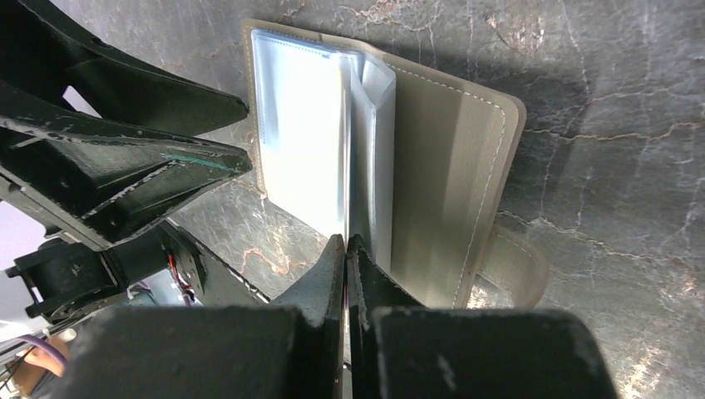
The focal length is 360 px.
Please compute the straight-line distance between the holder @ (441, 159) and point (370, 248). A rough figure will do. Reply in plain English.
The distance separating the holder @ (441, 159) and point (370, 248) is roughly 0.04 m.
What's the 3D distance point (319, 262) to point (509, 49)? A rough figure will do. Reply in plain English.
The vector from point (319, 262) to point (509, 49) has a length of 0.09 m.
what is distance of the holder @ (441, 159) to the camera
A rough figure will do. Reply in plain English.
The distance between the lens and the holder @ (441, 159) is 0.13 m.
